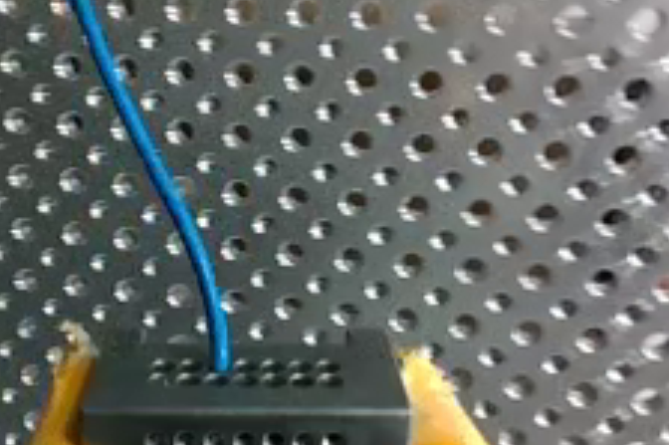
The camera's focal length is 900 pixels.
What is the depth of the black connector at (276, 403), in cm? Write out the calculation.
Actual span ≈ 4.1 cm
Opposite edges: (82, 403), (404, 403)
Span in pixels = 404 − 82 = 322 px
Depth = focal length × actual span / span in pixels = 900 × 4.1 / 322 = 11.5 cm
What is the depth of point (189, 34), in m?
0.293
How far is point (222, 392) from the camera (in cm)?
11.6
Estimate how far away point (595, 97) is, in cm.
27.1
